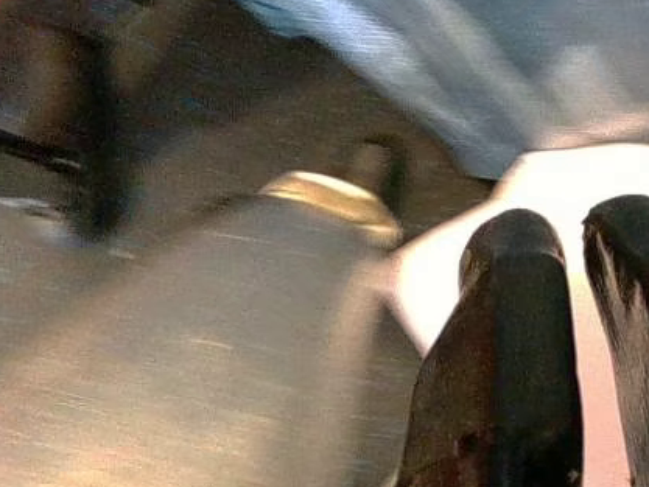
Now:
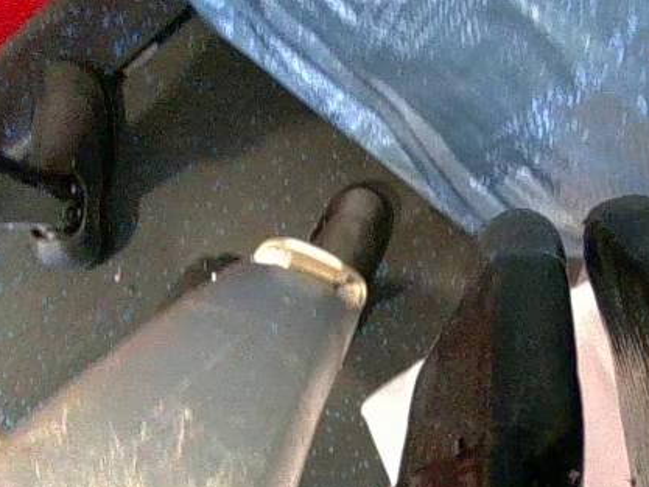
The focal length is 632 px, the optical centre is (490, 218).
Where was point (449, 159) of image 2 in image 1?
[486, 62]
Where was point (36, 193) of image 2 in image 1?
[35, 170]
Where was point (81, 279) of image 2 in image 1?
[82, 256]
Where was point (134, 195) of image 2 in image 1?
[134, 165]
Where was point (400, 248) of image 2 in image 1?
[414, 202]
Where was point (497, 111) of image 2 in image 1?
out of view
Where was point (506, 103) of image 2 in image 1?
out of view
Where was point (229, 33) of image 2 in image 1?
out of view
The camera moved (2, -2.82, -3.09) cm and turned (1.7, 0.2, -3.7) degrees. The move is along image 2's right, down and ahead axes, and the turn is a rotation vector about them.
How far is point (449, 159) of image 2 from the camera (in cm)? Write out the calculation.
In image 1: (486, 62)
Lens distortion: small
Without the rotation = (486, 62) rotated by (-1.7, -0.2, 3.7) degrees = (493, 82)
Disparity in y = 82 - 159 = -77 px
Pixels from centre = 82 - 218 = -136 px
Depth = (focal length · move down - pixels from centre · move ahead) / disparity = (632 · (-2.82) - (-136) · (-3.09)) / (-77) = (-1782.24 - 420.24) / (-77) = -2202.48 / (-77) = 28.6 cm
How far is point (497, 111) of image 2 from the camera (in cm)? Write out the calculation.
In image 1: out of view, so can't triangulate
Depth ≈ 21.6 cm
